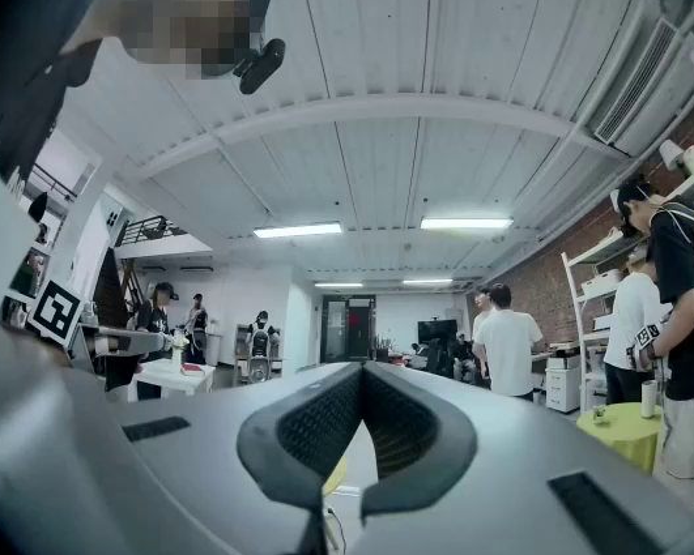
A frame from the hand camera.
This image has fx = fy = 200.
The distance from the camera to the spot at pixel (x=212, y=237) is 345.5cm.
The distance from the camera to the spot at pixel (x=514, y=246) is 338.7cm.
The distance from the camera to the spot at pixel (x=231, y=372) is 403.7cm.
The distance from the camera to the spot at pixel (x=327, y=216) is 295.4cm.
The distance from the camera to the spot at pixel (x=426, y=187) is 218.0cm.
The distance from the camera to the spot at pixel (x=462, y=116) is 108.8cm.
